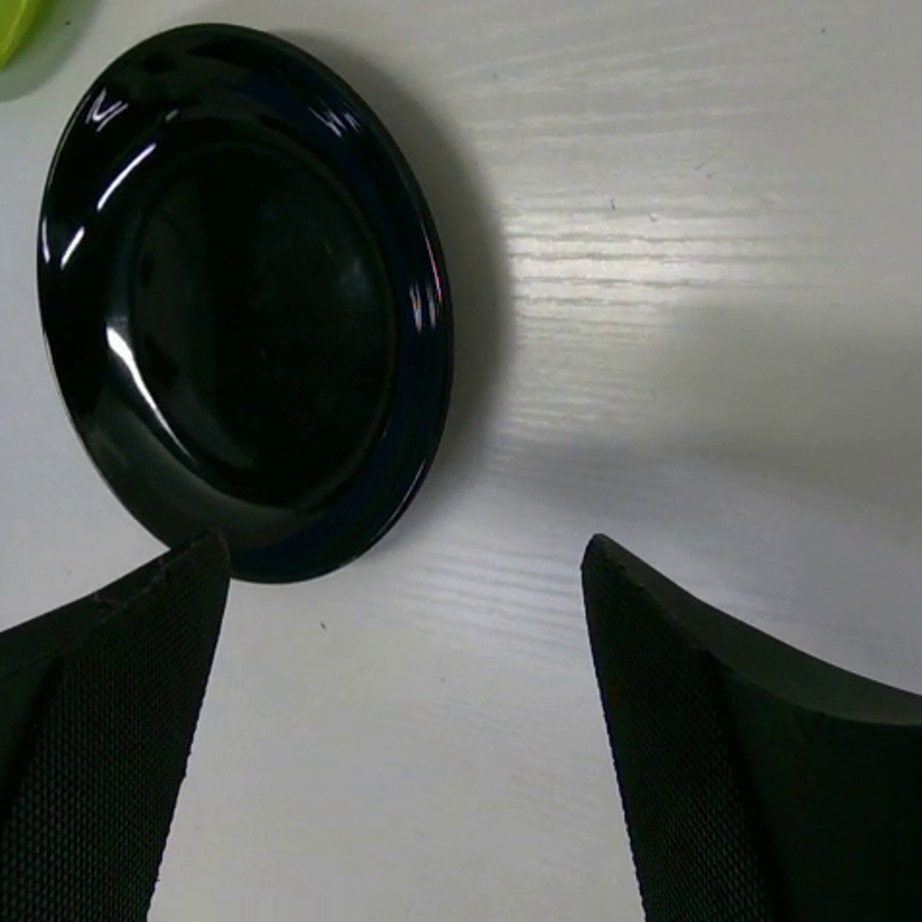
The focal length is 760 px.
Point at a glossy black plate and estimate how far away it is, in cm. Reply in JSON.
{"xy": [242, 273], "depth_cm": 21.3}
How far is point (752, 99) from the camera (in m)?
0.15
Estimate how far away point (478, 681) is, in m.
0.21
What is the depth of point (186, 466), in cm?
23.9
